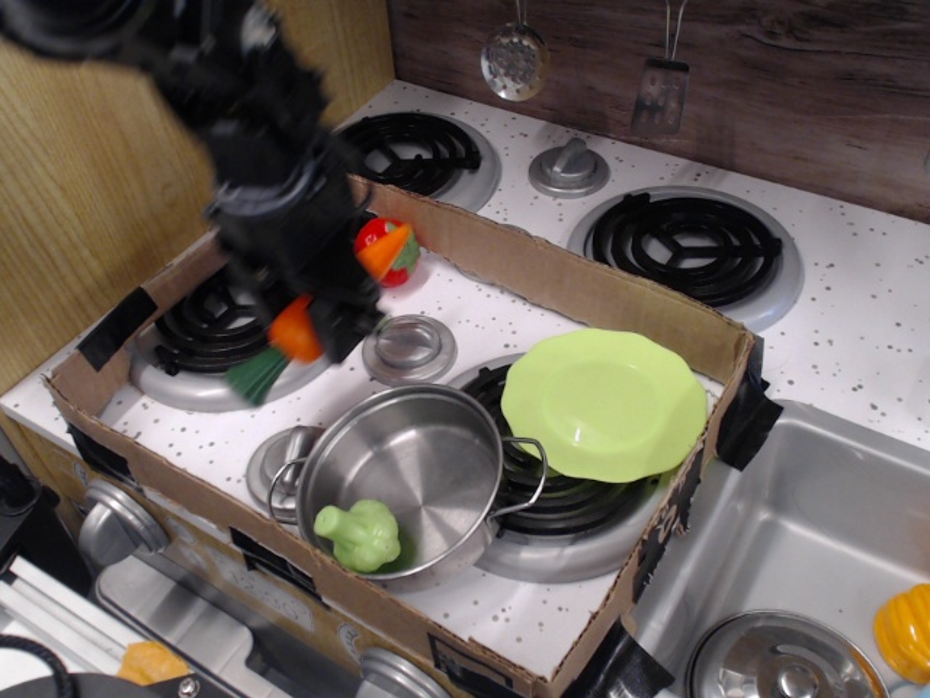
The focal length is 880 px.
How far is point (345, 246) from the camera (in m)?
0.387
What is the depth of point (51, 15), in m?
0.213
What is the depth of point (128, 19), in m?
0.237
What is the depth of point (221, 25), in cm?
27.6
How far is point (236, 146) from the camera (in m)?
0.328
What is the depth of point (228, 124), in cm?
31.9
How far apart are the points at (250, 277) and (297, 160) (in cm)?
7.6
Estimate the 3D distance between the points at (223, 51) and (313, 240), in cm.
11.3
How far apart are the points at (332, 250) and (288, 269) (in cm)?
2.1
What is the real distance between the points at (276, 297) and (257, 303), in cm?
1.3
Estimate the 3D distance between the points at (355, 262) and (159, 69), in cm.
12.8
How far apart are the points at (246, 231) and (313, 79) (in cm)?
7.3
